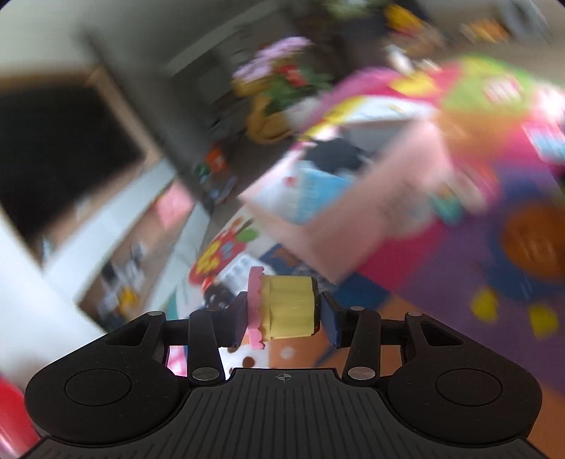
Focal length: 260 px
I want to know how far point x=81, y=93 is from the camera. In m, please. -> 1.46
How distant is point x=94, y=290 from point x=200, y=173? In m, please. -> 1.92
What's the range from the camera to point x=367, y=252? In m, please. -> 0.23
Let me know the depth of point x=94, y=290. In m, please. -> 1.20
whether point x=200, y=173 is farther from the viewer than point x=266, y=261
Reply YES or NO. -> YES
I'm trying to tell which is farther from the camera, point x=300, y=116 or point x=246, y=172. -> point x=246, y=172
